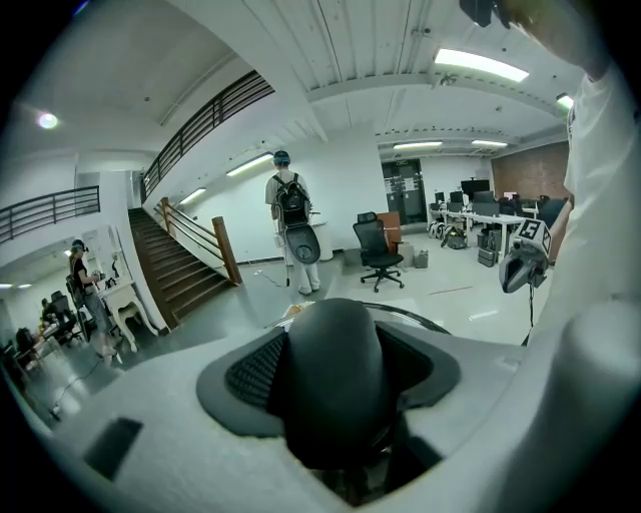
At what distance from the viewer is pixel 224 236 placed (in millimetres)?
2465

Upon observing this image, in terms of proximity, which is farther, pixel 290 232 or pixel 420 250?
pixel 420 250

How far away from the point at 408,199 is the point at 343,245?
11.502 ft

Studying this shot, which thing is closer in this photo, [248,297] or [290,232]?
[290,232]

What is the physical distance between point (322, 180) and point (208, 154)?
2.463m

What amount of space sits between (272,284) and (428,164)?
573.2 centimetres

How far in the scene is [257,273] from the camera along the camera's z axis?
3.061 m

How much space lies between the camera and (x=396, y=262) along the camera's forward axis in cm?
195.3

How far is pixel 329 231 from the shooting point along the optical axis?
3296 mm

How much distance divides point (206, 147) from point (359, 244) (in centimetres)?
372.3

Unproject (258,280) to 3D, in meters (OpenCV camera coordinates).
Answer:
(-1.252, 0.499, 2.682)

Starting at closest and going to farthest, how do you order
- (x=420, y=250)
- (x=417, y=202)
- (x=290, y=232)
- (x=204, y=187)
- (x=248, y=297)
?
(x=290, y=232) < (x=248, y=297) < (x=420, y=250) < (x=204, y=187) < (x=417, y=202)

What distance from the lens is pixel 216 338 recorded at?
4.157ft

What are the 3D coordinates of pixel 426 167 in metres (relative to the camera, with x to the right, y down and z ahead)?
(3.334, -2.849, 4.071)

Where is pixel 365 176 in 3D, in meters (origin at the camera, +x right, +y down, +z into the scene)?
(0.803, -1.562, 2.828)

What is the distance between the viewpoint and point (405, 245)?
250.9cm

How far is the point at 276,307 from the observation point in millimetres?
1718

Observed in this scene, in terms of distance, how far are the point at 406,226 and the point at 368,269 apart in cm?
333.5

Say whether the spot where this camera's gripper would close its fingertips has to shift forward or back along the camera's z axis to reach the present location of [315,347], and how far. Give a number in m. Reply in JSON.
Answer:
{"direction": "back", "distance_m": 0.022}

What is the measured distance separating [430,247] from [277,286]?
3.493 metres

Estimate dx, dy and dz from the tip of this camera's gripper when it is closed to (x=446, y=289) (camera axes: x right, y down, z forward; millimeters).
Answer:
(1640, 433, 1607)

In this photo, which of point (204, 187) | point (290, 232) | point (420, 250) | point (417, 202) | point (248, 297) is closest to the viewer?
point (290, 232)

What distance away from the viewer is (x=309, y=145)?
9.220ft

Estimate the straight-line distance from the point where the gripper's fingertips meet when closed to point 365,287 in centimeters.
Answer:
230.2

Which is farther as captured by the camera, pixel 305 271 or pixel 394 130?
pixel 394 130

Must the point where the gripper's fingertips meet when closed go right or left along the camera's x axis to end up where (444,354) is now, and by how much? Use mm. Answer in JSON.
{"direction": "right", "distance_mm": 53}

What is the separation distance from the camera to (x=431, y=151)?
3.684 metres
